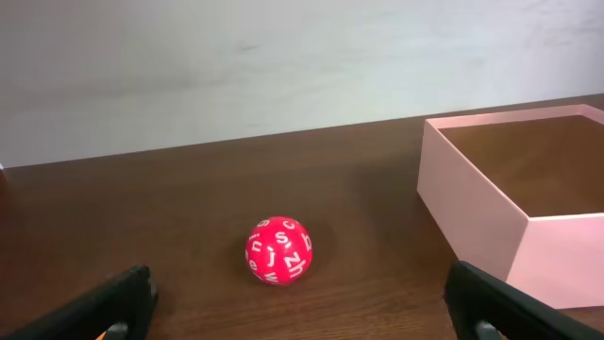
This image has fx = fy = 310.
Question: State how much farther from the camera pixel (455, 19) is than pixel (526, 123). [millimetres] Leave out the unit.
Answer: 190

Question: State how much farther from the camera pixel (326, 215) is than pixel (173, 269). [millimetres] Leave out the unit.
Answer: 56

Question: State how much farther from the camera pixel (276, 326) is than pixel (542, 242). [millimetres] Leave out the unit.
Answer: 44

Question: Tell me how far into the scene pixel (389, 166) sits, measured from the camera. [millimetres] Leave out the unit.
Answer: 476

